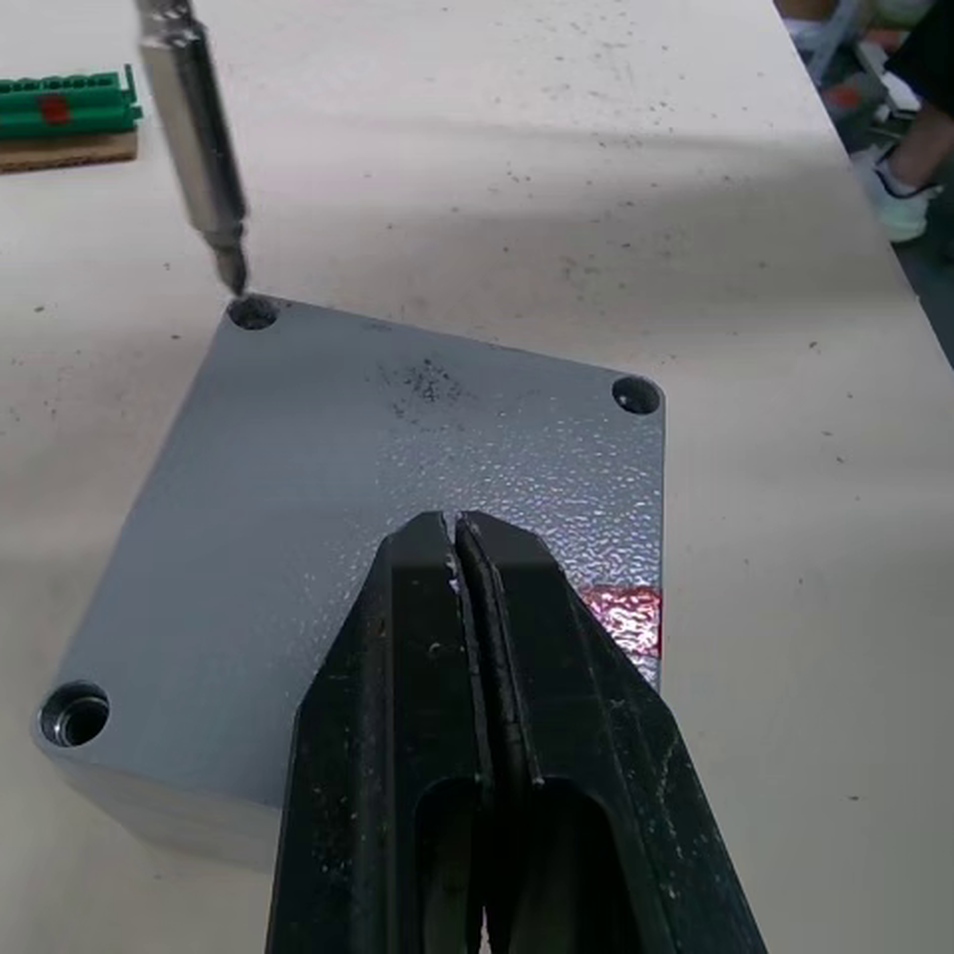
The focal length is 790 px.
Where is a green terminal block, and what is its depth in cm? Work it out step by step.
Position in the image: (54, 104)
Opposite edges: (49, 77), (55, 136)
Apparent size = √((55 - 49)² + (136 - 77)²) = 59 px
True size ≈ 1.6 cm
Depth = focal length × true size / apparent size = 790 × 1.6 / 59 = 21.4 cm
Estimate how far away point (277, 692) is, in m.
0.092
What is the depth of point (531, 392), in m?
0.120
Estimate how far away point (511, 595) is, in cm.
7.7
